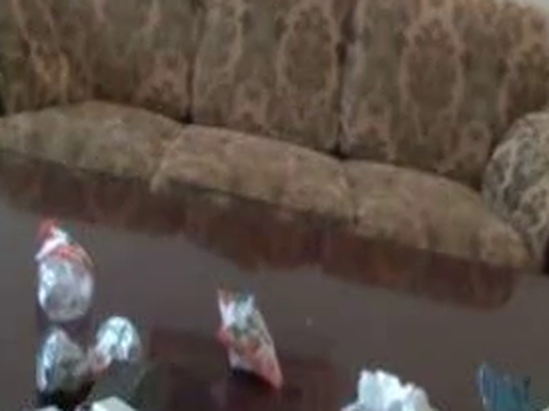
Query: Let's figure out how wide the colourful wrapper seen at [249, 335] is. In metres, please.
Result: 0.06 m
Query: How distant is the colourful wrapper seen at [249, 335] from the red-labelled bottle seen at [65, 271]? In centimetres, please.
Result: Looks like 27 cm.
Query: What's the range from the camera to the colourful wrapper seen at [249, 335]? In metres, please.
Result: 0.88 m from the camera.
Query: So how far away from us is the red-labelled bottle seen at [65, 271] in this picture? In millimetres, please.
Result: Estimated at 924 mm.
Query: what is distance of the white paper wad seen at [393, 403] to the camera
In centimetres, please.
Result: The white paper wad seen at [393, 403] sits about 85 cm away.
